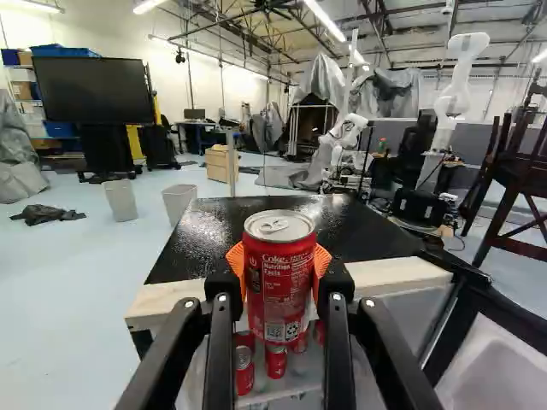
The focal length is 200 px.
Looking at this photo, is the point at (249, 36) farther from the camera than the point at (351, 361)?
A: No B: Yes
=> B
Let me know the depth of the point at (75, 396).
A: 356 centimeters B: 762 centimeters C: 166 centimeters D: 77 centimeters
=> D
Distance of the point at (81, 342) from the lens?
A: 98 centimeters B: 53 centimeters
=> A
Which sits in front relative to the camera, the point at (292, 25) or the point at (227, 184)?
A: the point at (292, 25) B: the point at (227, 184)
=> B
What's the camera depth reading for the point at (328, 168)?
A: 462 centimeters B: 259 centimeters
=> B
